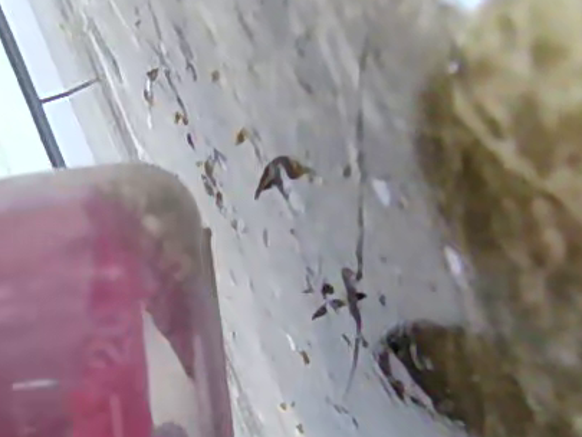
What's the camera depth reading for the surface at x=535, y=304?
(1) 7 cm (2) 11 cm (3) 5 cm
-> 1
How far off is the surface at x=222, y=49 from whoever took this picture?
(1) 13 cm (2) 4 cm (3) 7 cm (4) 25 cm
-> 1
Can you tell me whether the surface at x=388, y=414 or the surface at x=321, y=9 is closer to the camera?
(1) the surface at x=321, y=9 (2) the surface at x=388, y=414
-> 1
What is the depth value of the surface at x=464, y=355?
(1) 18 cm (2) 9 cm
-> 2
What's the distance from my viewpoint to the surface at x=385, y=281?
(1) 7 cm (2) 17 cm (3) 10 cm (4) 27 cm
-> 3
